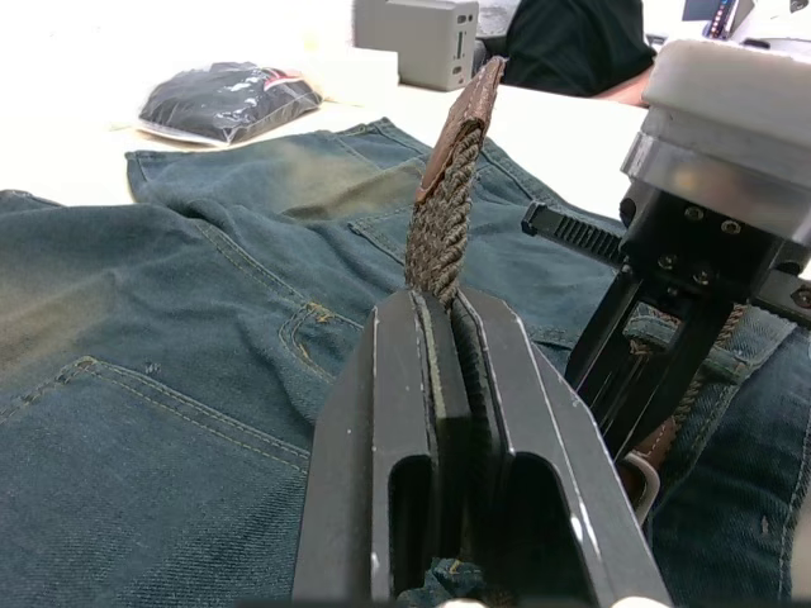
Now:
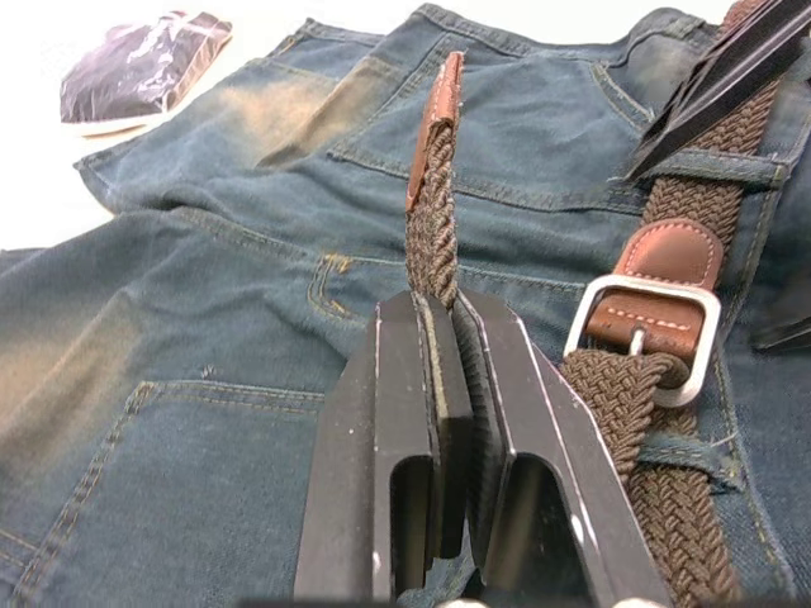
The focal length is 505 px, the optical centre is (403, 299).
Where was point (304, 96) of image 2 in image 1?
[351, 174]
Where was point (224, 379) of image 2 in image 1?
[166, 381]
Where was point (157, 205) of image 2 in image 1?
[180, 210]
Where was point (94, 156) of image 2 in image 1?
[148, 153]
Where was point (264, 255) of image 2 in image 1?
[254, 281]
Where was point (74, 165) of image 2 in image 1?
[126, 154]
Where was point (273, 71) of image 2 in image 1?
[335, 146]
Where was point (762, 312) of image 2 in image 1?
[694, 494]
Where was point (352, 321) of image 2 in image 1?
[312, 368]
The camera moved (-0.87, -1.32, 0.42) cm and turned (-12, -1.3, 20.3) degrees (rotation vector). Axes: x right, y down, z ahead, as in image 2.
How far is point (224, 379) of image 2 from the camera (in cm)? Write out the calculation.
Match in image 1: (166, 381)
Lens distortion: small
Without the rotation = (166, 381) rotated by (12, 1.3, -20.3) degrees = (209, 349)
Shift in y = 349 - 379 = -30 px
Pixels from centre = 349 - 299 = 50 px
Depth = (focal length * move down - pixels from centre * move ahead) / shift = (505 * (-1.32) - 50 * 0.42) / (-30) = (-666.6 - 21) / (-30) = -687.6 / (-30) = 22.9 cm
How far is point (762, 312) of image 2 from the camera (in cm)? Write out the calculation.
Match in image 1: (694, 494)
Lens distortion: small
Without the rotation = (694, 494) rotated by (12, 1.3, -20.3) degrees = (729, 274)
Shift in y = 274 - 312 = -38 px
Pixels from centre = 274 - 299 = -25 px
Depth = (focal length * move down - pixels from centre * move ahead) / shift = (505 * (-1.32) - (-25) * 0.42) / (-38) = (-666.6 - (-10.5)) / (-38) = -656.1 / (-38) = 17.3 cm
